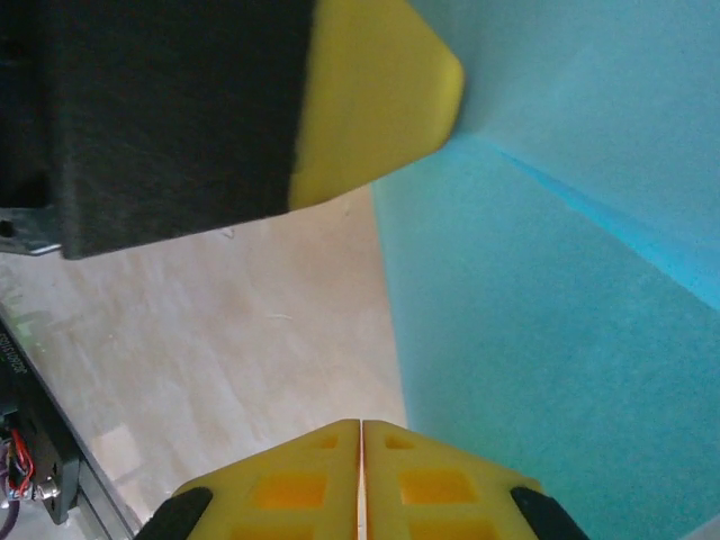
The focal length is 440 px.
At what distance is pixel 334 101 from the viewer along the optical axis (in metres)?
0.061

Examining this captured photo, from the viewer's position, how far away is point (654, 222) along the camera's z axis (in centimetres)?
7.1

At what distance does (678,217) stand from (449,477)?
55 millimetres

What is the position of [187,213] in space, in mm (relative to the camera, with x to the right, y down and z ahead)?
(-24, -9, 62)

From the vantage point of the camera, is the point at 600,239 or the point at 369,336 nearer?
the point at 600,239

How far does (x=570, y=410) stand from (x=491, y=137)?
0.178 ft

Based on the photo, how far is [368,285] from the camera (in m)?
0.108

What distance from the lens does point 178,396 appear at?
17.5 cm

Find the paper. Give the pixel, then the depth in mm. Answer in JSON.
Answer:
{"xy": [563, 314], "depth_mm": 82}

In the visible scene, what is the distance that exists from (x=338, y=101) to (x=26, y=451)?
0.357 meters

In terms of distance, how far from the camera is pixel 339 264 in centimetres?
11.3

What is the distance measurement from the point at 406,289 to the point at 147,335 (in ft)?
0.426

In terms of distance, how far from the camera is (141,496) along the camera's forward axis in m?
0.215

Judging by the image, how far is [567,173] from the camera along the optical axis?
0.077 metres

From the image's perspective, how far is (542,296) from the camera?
3.28 inches

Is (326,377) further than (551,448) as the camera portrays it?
Yes

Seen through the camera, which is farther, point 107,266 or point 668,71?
point 107,266

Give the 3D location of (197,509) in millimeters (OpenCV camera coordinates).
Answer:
(-22, 32, 59)
